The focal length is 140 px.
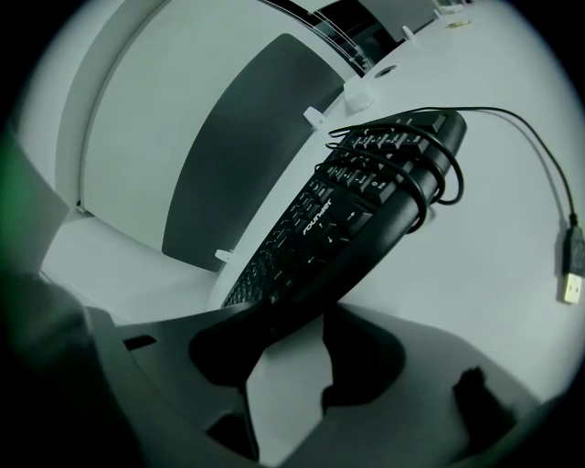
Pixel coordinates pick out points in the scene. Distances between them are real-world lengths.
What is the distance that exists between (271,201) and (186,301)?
2.135 feet

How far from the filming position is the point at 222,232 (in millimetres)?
436

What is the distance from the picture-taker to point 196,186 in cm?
33.0

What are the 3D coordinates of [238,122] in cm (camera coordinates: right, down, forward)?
(-14.2, -27.8, 27.3)

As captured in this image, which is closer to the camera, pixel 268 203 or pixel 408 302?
pixel 408 302

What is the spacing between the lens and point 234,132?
284 millimetres

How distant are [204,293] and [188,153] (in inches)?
26.61

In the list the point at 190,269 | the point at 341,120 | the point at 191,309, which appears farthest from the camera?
the point at 190,269

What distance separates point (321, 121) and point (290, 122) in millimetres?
85

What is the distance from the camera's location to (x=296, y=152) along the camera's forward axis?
0.361 metres

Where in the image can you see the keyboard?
(356, 220)

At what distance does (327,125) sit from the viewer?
288 mm

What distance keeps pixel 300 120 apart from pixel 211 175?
284 millimetres

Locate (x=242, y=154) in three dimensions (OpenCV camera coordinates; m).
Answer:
(-0.140, -0.210, 0.324)

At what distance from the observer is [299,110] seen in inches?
11.49

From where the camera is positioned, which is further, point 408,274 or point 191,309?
point 191,309

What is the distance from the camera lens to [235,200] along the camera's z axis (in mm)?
391

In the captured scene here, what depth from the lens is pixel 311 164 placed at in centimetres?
27.7

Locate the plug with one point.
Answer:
[571,275]
